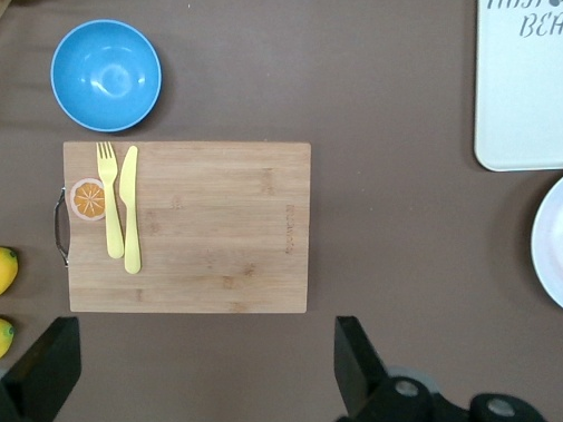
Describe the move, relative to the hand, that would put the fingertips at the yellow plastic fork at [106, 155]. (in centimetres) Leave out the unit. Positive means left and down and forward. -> [16.0, -3.6, 40.8]
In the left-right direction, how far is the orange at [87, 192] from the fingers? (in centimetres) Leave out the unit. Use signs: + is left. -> 18.7
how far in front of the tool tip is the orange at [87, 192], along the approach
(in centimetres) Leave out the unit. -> 40.9
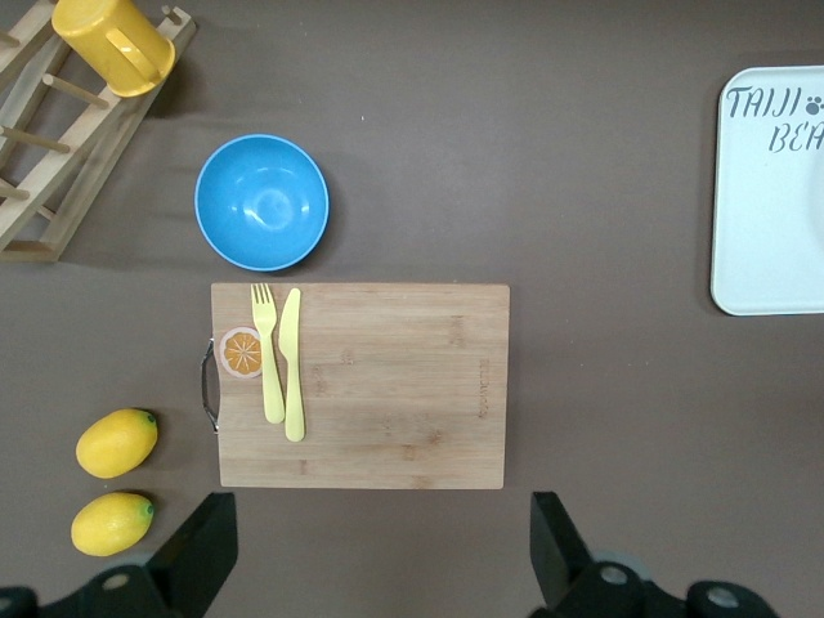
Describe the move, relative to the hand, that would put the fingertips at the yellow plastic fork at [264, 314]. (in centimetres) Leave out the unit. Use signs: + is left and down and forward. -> [15.6, -2.8, 38.4]
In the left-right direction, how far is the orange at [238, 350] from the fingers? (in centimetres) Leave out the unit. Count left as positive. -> 18.7
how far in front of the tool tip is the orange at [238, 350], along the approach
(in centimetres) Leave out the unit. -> 38.7
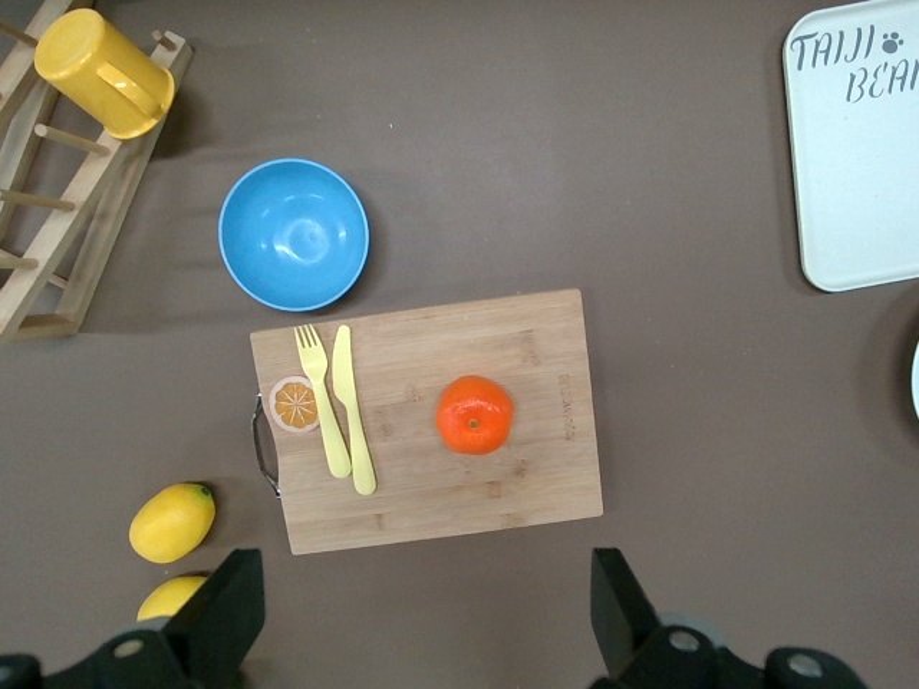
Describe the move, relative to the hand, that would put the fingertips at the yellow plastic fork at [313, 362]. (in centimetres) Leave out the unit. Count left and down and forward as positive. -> [13.7, -1.7, 38.3]
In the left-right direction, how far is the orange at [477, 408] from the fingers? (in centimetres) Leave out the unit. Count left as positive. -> -2.2
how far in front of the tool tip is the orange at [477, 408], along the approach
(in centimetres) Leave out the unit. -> 33.3
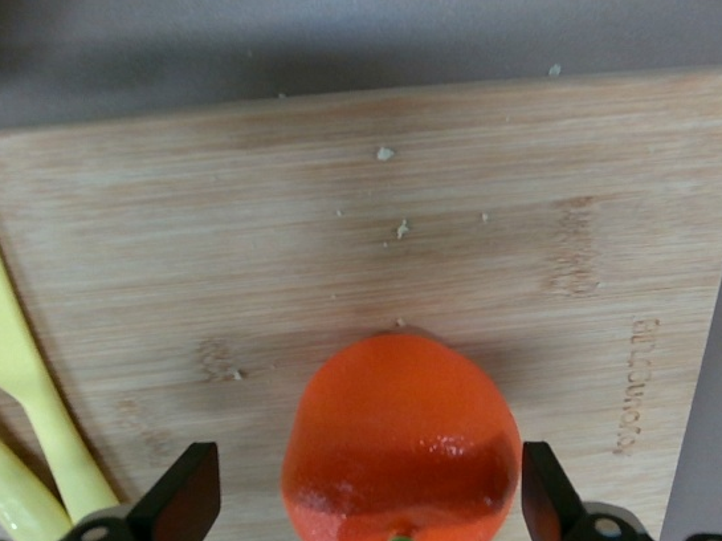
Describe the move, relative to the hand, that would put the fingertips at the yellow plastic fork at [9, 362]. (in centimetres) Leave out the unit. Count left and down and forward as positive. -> [11.7, -2.9, 0.2]
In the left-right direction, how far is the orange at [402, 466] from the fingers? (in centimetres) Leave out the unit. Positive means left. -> -1.0
